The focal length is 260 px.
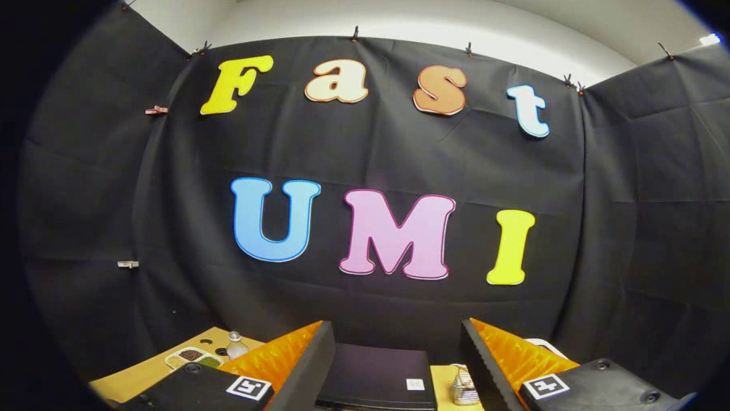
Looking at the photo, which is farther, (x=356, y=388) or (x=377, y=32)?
(x=377, y=32)

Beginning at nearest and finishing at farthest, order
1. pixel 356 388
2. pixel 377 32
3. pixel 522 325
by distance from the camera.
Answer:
pixel 356 388, pixel 522 325, pixel 377 32

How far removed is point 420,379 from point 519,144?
90.5cm

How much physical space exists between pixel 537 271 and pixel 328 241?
2.418ft

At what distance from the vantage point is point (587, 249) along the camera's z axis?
0.738 metres

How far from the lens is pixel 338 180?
2.770ft

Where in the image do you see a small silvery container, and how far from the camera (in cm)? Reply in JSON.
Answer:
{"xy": [465, 391], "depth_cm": 43.5}

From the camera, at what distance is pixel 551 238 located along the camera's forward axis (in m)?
0.775

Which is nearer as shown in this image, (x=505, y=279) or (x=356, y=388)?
(x=356, y=388)

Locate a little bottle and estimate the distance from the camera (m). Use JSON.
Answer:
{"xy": [236, 345], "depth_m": 0.464}

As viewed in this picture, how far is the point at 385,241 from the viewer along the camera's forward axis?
0.811m

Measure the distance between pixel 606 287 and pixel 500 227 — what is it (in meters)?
0.569

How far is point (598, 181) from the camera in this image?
756mm

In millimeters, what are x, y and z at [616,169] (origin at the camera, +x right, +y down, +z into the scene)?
(1020, -193, 703)

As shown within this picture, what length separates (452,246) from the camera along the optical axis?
0.794 metres

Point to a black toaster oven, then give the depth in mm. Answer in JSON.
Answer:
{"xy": [377, 387], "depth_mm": 344}

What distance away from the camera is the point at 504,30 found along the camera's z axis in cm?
92.2

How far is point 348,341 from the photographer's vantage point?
785mm

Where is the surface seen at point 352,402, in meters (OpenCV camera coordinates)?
(-0.032, 0.345, 0.296)

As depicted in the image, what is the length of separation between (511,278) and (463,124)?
64.3 centimetres
